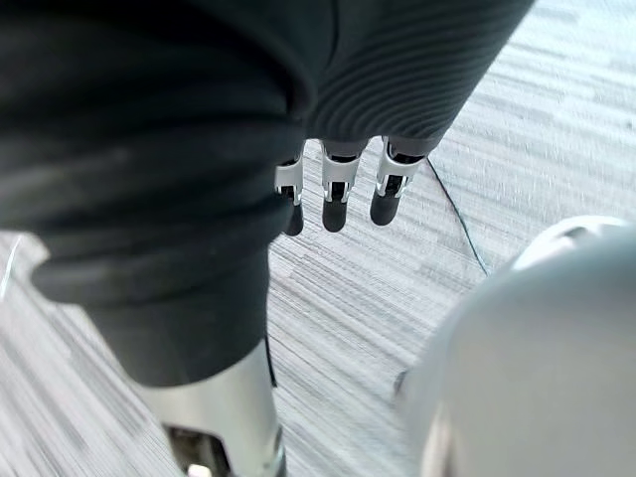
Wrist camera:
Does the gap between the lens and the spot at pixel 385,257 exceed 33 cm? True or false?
True.

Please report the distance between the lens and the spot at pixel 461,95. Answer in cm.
Around 8.8 cm.

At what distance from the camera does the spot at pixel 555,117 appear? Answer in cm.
About 55.7 cm.

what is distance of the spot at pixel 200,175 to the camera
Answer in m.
Its depth is about 0.047 m.

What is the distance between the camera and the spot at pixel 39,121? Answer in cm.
The spot at pixel 39,121 sits about 3.8 cm away.

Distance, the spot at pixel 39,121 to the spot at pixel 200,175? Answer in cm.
approx 2.1 cm

